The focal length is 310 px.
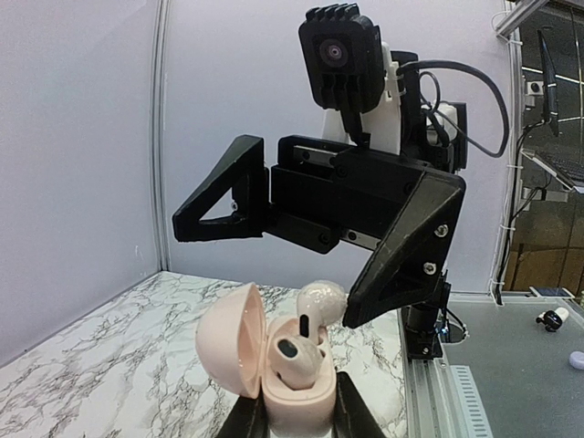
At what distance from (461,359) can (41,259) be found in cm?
88.5

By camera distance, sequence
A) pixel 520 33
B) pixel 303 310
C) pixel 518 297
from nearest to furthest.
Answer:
1. pixel 303 310
2. pixel 520 33
3. pixel 518 297

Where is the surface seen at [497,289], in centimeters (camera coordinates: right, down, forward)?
(55.1, 17.9, 71.4)

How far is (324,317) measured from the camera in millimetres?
95

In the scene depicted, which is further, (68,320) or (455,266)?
(455,266)

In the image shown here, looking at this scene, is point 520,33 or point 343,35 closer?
point 343,35

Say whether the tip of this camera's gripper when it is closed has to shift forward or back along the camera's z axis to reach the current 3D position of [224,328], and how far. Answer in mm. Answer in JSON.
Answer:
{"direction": "back", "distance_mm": 17}

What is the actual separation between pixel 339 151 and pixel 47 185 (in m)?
0.67

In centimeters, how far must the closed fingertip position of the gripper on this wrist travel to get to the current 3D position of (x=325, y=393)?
2.2

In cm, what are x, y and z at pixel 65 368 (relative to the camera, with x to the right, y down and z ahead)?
(-42.6, 26.2, 41.0)

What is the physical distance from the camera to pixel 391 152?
0.566 feet

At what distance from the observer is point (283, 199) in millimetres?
204

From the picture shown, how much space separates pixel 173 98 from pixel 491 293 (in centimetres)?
109.6

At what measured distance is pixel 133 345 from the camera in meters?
0.52

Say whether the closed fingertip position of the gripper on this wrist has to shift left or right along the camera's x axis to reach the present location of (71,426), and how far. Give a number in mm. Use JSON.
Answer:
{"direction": "left", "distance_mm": 327}

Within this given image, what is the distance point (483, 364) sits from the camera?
18.07 inches

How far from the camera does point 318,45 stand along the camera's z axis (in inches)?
5.06

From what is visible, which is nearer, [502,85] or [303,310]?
[303,310]

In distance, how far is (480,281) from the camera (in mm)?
738

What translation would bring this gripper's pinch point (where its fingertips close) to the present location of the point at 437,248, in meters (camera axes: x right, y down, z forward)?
(0.066, -0.042, 0.045)

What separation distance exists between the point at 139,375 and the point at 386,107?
534 mm

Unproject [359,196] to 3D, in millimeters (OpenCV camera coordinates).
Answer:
(35, -16, 173)

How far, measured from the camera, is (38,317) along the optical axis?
49.0 cm

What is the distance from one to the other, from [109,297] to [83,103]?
0.51 m

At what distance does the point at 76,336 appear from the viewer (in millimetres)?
512

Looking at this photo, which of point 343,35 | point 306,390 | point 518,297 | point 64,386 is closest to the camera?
point 306,390

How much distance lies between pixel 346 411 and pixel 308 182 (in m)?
0.14
